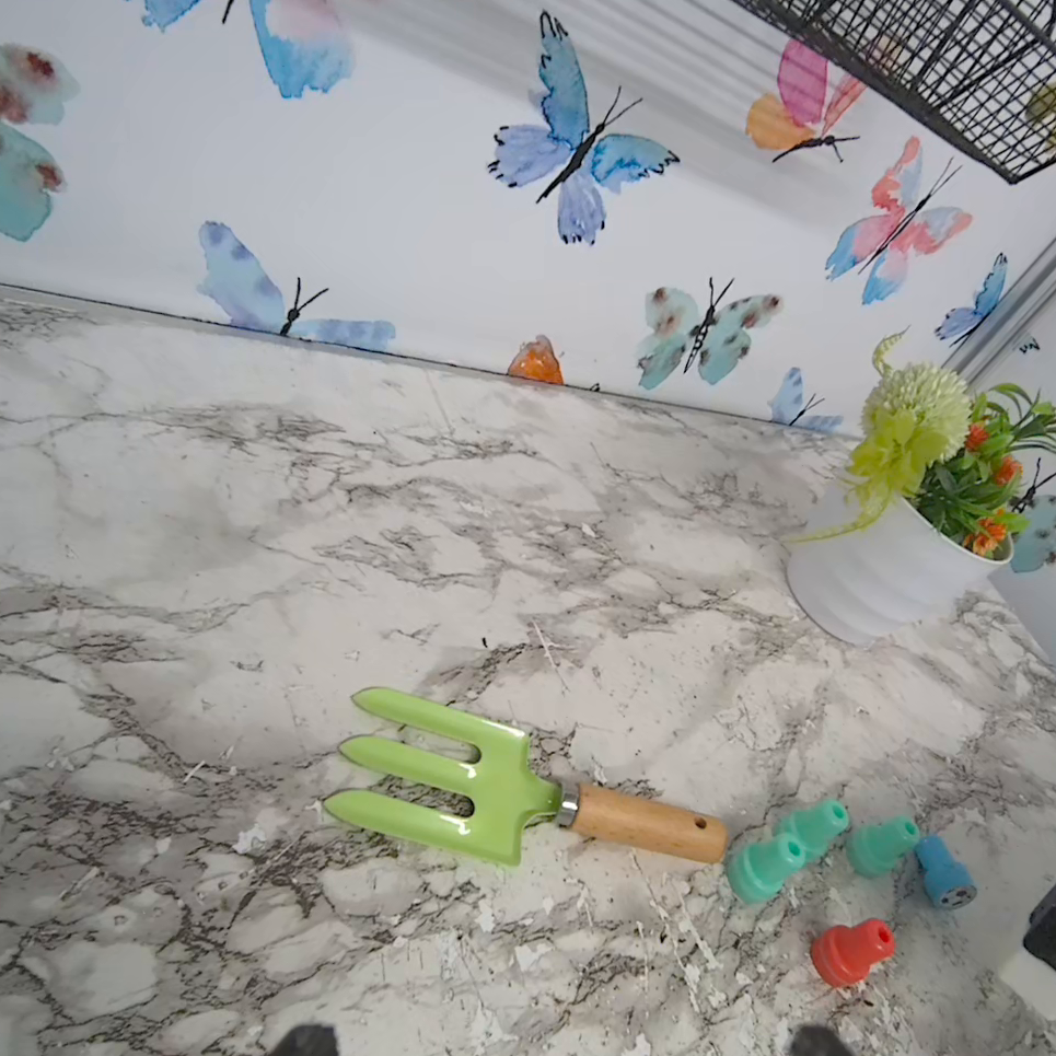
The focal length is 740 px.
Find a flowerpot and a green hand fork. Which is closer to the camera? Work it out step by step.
Flowerpot: pixel (883, 576), depth ≈ 51.3 cm
Green hand fork: pixel (511, 795), depth ≈ 34.8 cm
Depths: 34.8 < 51.3
Answer: green hand fork
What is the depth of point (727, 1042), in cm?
33.5
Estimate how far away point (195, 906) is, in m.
0.269
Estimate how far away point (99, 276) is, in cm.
42.5
